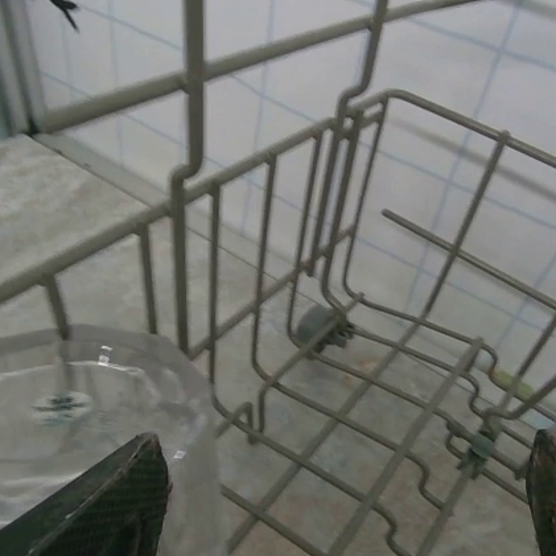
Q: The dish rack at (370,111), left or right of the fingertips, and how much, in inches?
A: 0.6 in right
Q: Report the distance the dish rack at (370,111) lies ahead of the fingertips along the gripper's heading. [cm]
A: 25.9 cm
